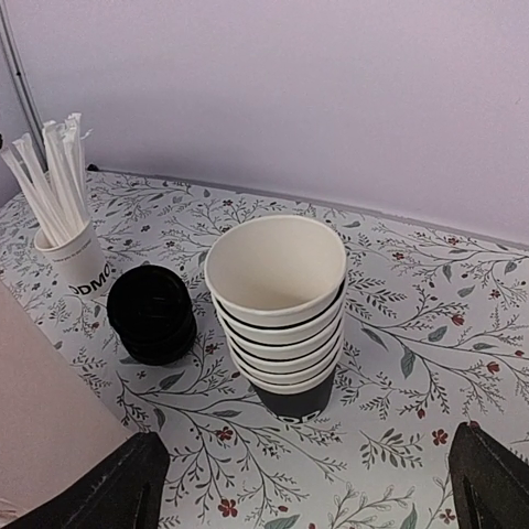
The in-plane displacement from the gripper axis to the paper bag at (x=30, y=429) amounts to 6.4 inches left and 3.0 inches down.
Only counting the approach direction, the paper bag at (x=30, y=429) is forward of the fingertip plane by 1.9 inches.
